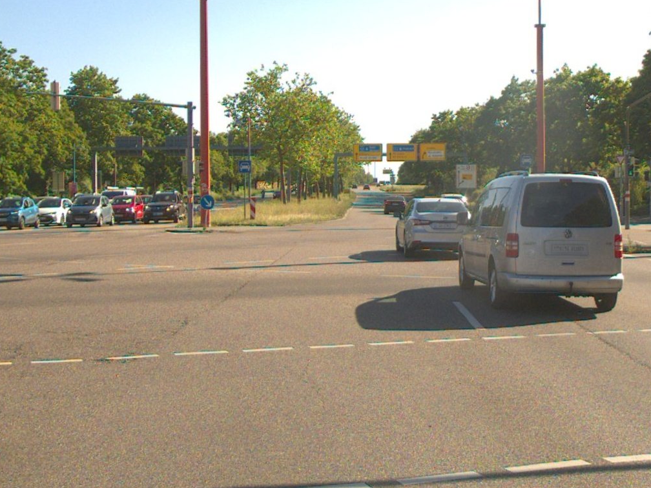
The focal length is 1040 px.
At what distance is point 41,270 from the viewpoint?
21290 millimetres

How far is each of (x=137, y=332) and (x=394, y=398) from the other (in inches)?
183

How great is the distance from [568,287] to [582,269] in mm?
307

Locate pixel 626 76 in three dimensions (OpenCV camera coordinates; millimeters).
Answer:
(21480, -11374, 73132)

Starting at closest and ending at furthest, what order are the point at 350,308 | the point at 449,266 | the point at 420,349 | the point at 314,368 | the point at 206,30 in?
the point at 314,368
the point at 420,349
the point at 350,308
the point at 449,266
the point at 206,30

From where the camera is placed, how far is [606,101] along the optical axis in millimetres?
71242

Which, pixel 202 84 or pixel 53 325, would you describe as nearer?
pixel 53 325

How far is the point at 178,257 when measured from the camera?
84.0ft

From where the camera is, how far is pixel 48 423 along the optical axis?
287 inches

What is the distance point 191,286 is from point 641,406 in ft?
35.5

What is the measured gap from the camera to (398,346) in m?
11.0

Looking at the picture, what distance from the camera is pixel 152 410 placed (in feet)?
25.6

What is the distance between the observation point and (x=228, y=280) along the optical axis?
1896 cm

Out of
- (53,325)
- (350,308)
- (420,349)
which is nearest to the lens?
(420,349)

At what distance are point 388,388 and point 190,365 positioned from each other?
6.80 ft

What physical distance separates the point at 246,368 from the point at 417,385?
5.46 ft

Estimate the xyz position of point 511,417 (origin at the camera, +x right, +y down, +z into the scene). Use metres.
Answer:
(1.35, 1.19, 7.56)

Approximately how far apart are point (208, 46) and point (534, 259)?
36.4 meters

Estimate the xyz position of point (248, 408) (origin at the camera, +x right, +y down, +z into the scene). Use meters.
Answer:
(-0.57, 1.16, 7.79)

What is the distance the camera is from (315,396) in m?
8.31

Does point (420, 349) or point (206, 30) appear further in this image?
point (206, 30)

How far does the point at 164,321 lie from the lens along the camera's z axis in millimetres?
13007

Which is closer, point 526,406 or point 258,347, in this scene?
point 526,406
